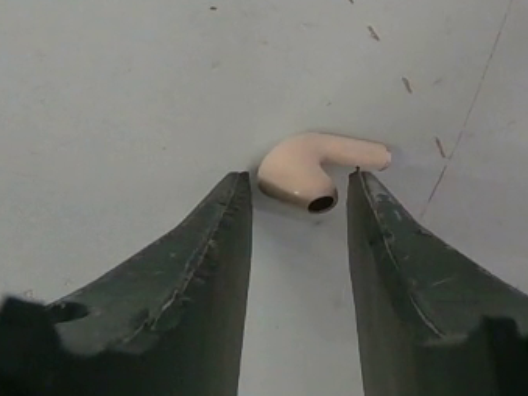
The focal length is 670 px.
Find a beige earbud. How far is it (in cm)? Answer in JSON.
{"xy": [296, 181], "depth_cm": 15.1}
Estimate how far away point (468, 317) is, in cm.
7.2
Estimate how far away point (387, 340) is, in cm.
7.9
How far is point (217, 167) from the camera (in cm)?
14.8
